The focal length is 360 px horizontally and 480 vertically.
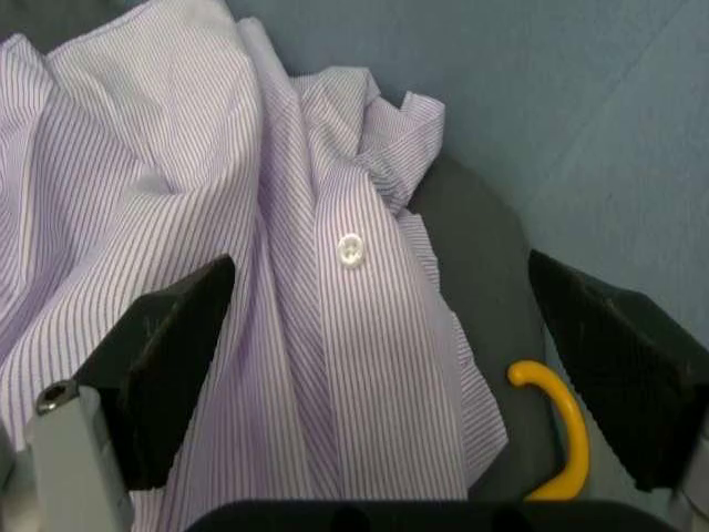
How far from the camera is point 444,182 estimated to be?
0.30 metres

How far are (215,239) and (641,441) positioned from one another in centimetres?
14.4

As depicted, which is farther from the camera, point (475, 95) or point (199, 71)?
point (475, 95)

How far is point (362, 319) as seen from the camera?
0.14 meters

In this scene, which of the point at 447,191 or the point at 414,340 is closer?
the point at 414,340

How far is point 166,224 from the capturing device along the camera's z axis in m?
0.14

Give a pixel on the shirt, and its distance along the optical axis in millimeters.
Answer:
[275,305], 154 millimeters

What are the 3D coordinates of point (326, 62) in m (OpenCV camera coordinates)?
(-0.021, -0.130, 0.301)

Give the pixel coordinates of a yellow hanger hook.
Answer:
[577, 433]

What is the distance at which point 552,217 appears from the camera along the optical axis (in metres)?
0.29

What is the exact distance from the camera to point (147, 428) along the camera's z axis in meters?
0.08

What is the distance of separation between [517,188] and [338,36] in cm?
18.2

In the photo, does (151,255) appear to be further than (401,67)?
No

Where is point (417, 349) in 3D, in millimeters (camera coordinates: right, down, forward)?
(26, 24, 144)

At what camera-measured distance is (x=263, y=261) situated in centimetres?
16.1

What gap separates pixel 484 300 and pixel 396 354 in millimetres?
139

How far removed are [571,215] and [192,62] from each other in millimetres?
277

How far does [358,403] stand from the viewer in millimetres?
138

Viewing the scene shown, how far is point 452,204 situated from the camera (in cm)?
28.8
